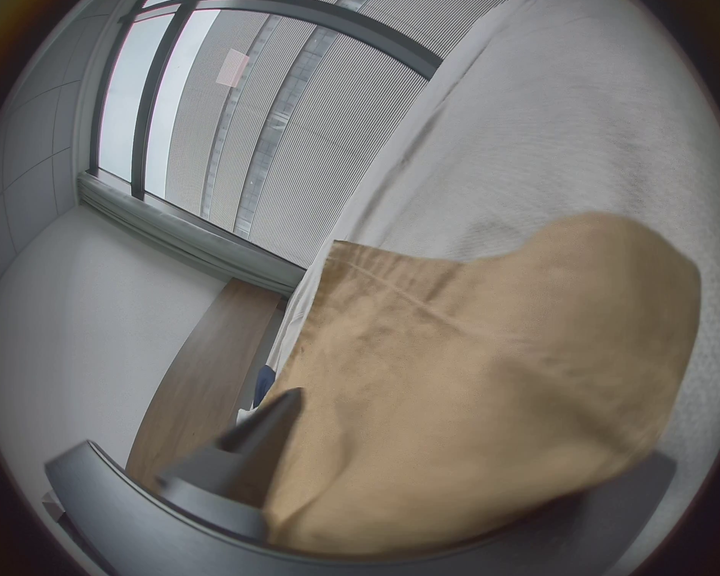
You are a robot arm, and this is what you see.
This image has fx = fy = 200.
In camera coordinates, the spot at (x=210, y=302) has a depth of 106.7 cm.
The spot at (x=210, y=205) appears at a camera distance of 104.8 cm.
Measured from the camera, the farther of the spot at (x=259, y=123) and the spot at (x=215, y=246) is the spot at (x=215, y=246).
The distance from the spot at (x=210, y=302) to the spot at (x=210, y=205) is 63.2 cm.
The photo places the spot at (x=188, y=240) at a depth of 99.9 cm.
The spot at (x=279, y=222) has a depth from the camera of 112.1 cm.
